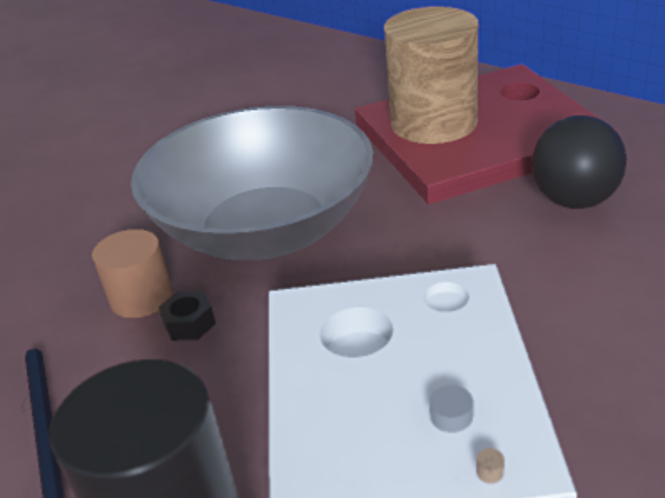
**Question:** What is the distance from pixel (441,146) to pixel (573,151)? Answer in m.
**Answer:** 0.08 m.

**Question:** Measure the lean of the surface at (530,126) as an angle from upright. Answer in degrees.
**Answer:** 90°.

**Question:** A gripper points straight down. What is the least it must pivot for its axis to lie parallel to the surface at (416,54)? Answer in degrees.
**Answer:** 0°.

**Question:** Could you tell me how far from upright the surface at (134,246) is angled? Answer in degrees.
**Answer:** 90°.

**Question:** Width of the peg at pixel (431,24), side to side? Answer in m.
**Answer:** 0.05 m.

